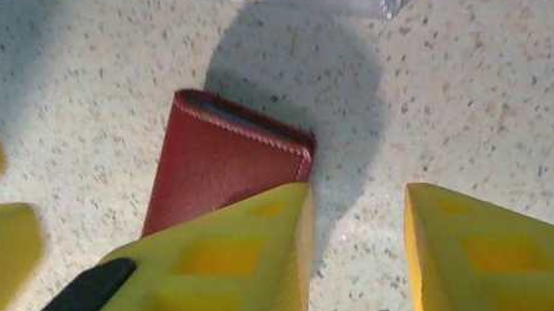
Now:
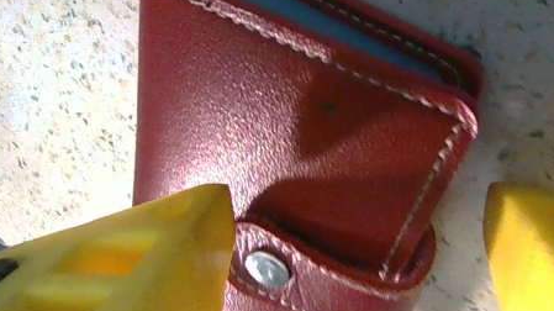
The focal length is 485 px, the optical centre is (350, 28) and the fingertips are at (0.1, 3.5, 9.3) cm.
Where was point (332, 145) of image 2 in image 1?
[256, 174]
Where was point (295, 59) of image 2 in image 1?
[241, 139]
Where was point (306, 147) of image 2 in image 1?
[246, 176]
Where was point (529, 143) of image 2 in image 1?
[336, 171]
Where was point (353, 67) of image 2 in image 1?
[265, 139]
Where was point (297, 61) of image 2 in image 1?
[242, 139]
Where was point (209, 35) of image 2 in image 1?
[204, 132]
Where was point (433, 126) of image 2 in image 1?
[295, 160]
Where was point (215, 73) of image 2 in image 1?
[206, 148]
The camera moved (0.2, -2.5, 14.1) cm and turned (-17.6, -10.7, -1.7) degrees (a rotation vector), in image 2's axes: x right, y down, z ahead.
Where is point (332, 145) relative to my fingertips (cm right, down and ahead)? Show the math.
Match in image 1: (256, 174)
Lens distortion: small
Without the rotation = (256, 174) rotated by (17.6, 10.7, 1.7) degrees = (348, 18)
Parallax in y = 18 − 145 = -127 px
Pixels from centre = 18 − 28 = -10 px
Depth = (focal length × move down − pixels from centre × move ahead) / parallax = (485 × (-2.5) − (-10) × 14.1) / (-127) = (-1212.5 − (-141)) / (-127) = -1071.5 / (-127) = 8.4 cm
Right of the camera = (x − centre x) × depth / focal length = (332 − 350) × 8.4 / 485 = -0.3 cm
Down from the camera = (y − centre y) × depth / focal length = (145 − 28) × 8.4 / 485 = 2.0 cm
Offset = (right, down, depth) − fingertips = (-0.3, 2.0, 8.4) − (0.1, 3.5, 9.3) = (-0.4, -1.5, -0.9) cm
Would the fingertips close on that exact spot? maybe
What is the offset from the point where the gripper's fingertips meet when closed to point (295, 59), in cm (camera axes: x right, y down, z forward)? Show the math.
Match in image 1: (241, 139)
Lens distortion: small
Without the rotation = (241, 139) rotated by (17.6, 10.7, 1.7) degrees = (334, -15)
Parallax in y = -15 − 59 = -74 px
Pixels from centre = -15 − 28 = -43 px
Depth = (focal length × move down − pixels from centre × move ahead) / parallax = (485 × (-2.5) − (-43) × 14.1) / (-74) = (-1212.5 − (-606.3)) / (-74) = -606.2 / (-74) = 8.2 cm
Right of the camera = (x − centre x) × depth / focal length = (295 − 350) × 8.2 / 485 = -0.9 cm
Down from the camera = (y − centre y) × depth / focal length = (59 − 28) × 8.2 / 485 = 0.5 cm
Offset = (right, down, depth) − fingertips = (-0.9, 0.5, 8.2) − (0.1, 3.5, 9.3) = (-1.0, -3.0, -1.1) cm
Would the fingertips close on that exact spot? no
